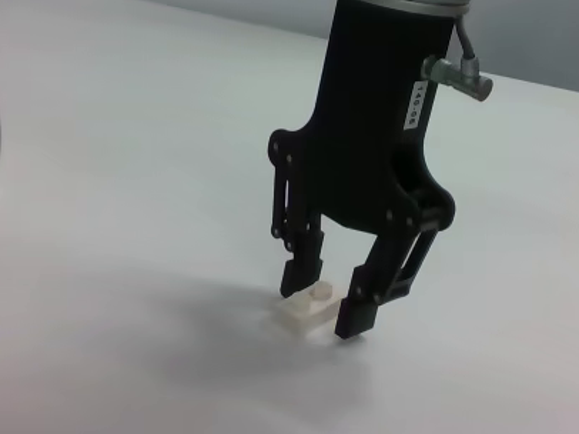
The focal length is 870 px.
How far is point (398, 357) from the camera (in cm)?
38.3
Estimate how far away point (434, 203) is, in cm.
33.6
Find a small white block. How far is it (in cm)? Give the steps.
Pixel: (310, 307)
Edge pixels: (299, 293), (318, 326)
Apparent span = √((318 − 299)² + (326 − 293)²) = 38 px
Real span ≈ 1.7 cm
Distance = focal length × real span ÷ apparent span = 870 × 1.7 ÷ 38 = 38.9 cm
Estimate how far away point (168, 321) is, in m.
0.38
